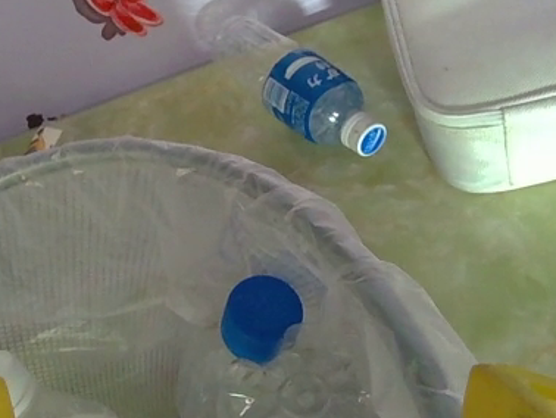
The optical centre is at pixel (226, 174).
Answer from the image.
Operator: Report x, y, z in inches for the blue-capped bottle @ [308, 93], relative to the camera, with axes x right, y up, z backward.
Robot: 2.6, 2.6, -18.6
